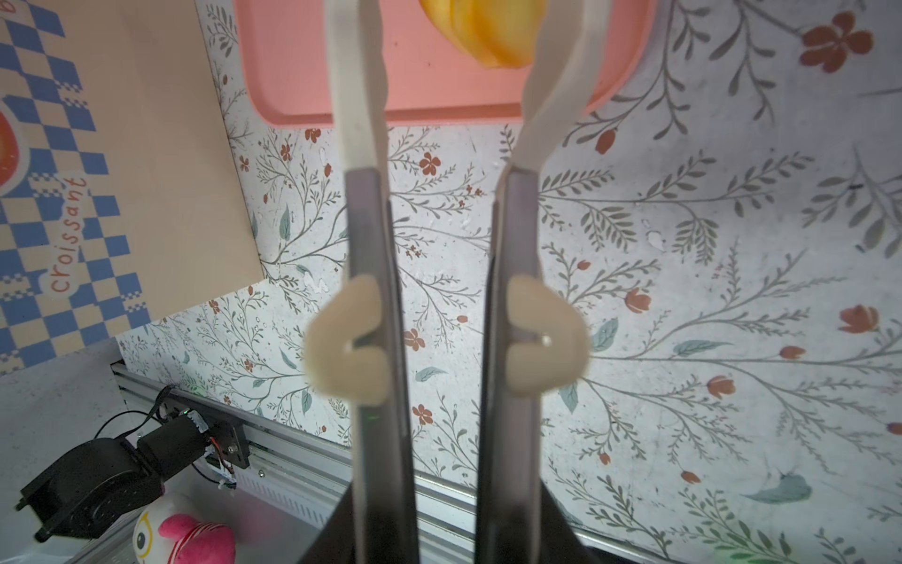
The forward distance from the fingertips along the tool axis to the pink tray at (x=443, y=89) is 14.9 cm.
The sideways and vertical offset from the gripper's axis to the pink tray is 0.0 cm left and 9.5 cm up.
